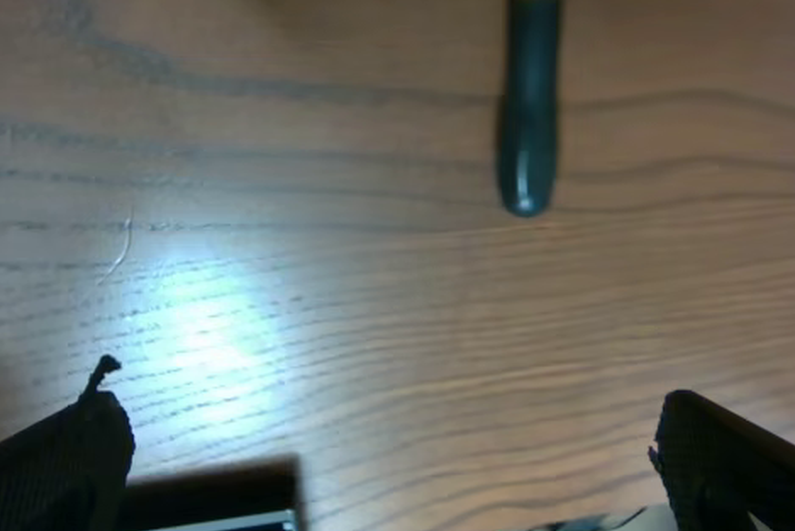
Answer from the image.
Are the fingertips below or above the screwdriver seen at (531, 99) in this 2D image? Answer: Below.
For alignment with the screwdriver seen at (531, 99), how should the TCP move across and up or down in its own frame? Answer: 4.8 centimeters to the right and 3.6 centimeters up.
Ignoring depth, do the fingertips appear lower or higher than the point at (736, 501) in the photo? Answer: Higher.
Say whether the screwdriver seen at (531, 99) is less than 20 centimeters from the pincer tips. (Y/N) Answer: Y.
